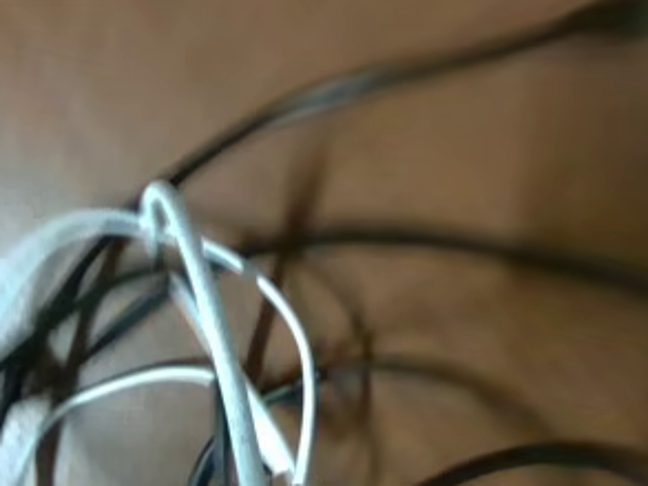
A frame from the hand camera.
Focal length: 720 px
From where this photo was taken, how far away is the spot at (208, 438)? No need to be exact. around 21 centimeters
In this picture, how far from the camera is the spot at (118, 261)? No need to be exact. around 21 centimeters
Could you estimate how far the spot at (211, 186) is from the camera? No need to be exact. around 20 centimeters
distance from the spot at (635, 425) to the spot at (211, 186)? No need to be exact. around 14 centimeters
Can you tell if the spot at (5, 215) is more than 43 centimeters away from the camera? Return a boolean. false
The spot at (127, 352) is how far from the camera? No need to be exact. around 21 centimeters
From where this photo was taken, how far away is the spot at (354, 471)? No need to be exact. around 21 centimeters
